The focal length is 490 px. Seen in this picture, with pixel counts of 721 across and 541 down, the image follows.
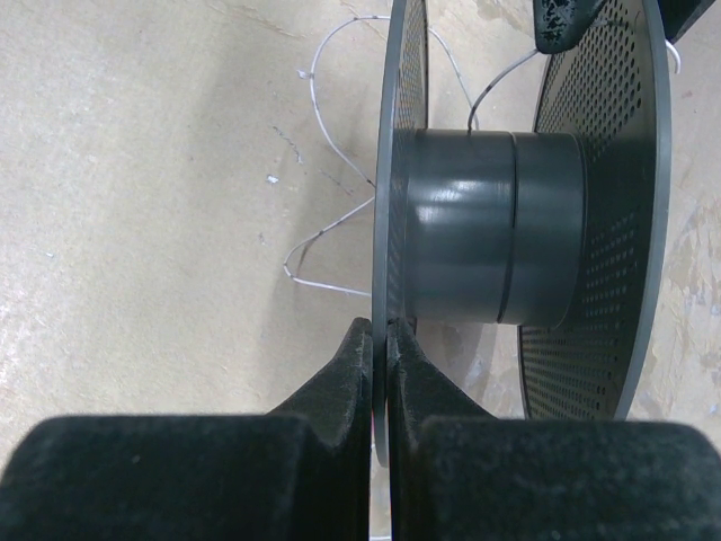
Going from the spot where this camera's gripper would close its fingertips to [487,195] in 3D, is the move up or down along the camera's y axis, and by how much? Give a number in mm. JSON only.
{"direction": "up", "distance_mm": 43}

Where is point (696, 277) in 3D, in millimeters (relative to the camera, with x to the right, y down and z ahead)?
(262, 6, 365)

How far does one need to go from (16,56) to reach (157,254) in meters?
0.128

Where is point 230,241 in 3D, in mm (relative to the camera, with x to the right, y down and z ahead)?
(-74, -16, 286)

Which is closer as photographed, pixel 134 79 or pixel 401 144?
pixel 401 144

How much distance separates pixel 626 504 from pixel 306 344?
265mm

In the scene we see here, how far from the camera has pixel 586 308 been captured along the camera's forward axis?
0.153 meters

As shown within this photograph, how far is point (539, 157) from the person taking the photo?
0.551 ft

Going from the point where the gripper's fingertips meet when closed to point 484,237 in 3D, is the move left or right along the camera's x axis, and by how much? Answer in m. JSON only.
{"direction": "right", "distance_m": 0.037}

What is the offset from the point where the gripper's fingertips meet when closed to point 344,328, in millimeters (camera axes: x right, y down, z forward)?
(-16, 17, 146)

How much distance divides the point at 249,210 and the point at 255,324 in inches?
2.61

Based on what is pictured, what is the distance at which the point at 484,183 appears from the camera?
0.168 meters

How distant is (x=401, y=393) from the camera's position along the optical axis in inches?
3.47

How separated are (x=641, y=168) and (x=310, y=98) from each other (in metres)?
0.228

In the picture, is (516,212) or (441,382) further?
(516,212)

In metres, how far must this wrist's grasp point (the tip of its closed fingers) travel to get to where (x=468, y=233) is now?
0.047

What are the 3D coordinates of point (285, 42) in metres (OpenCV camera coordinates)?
(-0.046, -0.142, 0.308)

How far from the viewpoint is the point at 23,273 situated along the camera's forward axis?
0.259 meters

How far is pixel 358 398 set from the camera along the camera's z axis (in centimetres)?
8.8

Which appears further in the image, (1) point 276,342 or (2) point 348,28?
(2) point 348,28

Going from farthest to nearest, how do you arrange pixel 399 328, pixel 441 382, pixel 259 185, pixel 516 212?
pixel 259 185 → pixel 516 212 → pixel 399 328 → pixel 441 382

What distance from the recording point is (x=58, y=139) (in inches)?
10.67

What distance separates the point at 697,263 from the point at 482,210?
300 millimetres

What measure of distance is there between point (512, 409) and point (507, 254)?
18.3 centimetres

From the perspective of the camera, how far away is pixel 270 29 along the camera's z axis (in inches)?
12.10

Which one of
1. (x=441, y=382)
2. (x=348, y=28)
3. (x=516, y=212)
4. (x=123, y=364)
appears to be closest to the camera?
(x=441, y=382)

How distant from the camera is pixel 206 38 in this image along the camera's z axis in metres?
0.297
